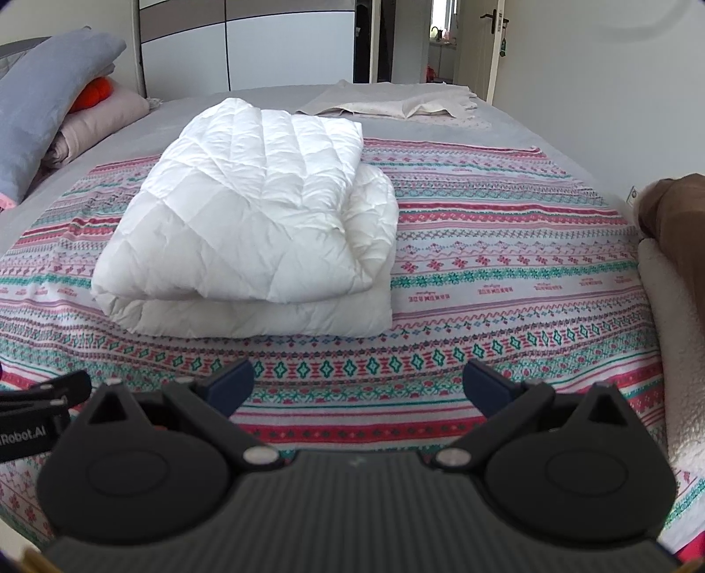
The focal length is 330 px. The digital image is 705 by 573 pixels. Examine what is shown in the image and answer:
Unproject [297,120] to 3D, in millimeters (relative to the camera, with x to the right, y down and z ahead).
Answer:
(-67, -184, 329)

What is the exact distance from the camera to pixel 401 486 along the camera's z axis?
48 mm

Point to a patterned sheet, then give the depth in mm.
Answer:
(506, 246), 374 mm

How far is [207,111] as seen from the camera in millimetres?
358

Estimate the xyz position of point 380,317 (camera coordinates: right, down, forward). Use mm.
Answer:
(18, 25, 254)

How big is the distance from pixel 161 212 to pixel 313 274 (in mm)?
147

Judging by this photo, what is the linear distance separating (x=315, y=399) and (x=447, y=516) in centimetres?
19.8

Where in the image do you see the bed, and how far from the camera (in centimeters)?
(273, 95), 109.6 centimeters

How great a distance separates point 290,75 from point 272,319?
7.173ft

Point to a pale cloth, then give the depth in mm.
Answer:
[395, 104], 818 mm

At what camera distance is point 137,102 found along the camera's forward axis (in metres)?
1.013

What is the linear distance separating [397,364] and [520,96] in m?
2.001

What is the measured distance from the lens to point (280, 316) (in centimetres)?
24.6

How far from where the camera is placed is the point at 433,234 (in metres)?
0.386

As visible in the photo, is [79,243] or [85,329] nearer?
[85,329]

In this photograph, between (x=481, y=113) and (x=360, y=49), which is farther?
(x=360, y=49)

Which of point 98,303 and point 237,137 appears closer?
point 98,303

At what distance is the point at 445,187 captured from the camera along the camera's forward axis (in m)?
0.483

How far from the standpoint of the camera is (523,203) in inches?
17.95

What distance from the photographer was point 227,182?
0.824ft
